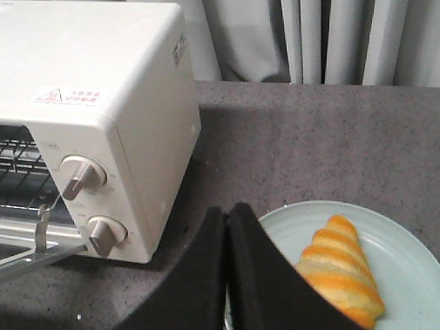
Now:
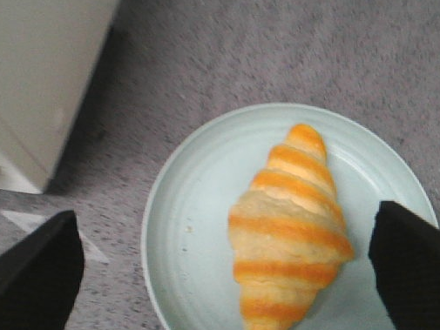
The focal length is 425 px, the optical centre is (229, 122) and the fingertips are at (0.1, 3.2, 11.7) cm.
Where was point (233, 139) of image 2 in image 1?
[285, 230]
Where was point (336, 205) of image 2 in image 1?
[367, 270]
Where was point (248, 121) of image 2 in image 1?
[295, 215]
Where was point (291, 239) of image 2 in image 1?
[332, 288]
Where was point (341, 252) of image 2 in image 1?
[373, 300]
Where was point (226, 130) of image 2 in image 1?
[278, 221]
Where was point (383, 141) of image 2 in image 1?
[405, 229]
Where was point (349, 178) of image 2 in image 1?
[379, 258]
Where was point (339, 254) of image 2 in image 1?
[371, 302]
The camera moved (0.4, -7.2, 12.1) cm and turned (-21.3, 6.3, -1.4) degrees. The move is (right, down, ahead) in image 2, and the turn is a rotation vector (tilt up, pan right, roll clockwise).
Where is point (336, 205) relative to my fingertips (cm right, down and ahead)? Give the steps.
In image 1: (367, 270)
Lens distortion: small
With the camera's turn undone = (367, 270) rotated by (21.3, -6.3, 1.4) degrees = (309, 107)
Shift in y = 107 - 205 = -98 px
Pixels from centre = 107 - 122 = -15 px
Depth = (focal length * move down - pixels from centre * move ahead) / shift = (425 * (-7.2) - (-15) * 12.1) / (-98) = (-3060 - (-181.5)) / (-98) = -2878.5 / (-98) = 29.4 cm
Right of the camera = (x - centre x) * depth / focal length = (336 - 229) * 29.4 / 425 = 7.4 cm
Down from the camera = (y - centre y) * depth / focal length = (205 - 122) * 29.4 / 425 = 5.7 cm
From the fingertips = (right, down, depth) - fingertips = (7.4, 5.7, 29.4) - (0.1, 3.2, 11.7) = (7.3, 2.5, 17.7) cm
Between the fingers? no
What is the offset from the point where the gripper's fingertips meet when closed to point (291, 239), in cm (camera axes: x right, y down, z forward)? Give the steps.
In image 1: (332, 288)
Lens distortion: small
With the camera's turn undone = (332, 288) rotated by (21.3, -6.3, 1.4) degrees = (276, 122)
Shift in y = 122 - 239 = -117 px
Pixels from centre = 122 - 122 = 0 px
Depth = (focal length * move down - pixels from centre * move ahead) / shift = (425 * (-7.2) - 0 * 12.1) / (-117) = (-3060 - 0) / (-117) = -3060 / (-117) = 26.2 cm
Right of the camera = (x - centre x) * depth / focal length = (291 - 229) * 26.2 / 425 = 3.8 cm
Down from the camera = (y - centre y) * depth / focal length = (239 - 122) * 26.2 / 425 = 7.2 cm
From the fingertips = (right, down, depth) - fingertips = (3.8, 7.2, 26.2) - (0.1, 3.2, 11.7) = (3.7, 4.0, 14.5) cm
Between the fingers? no
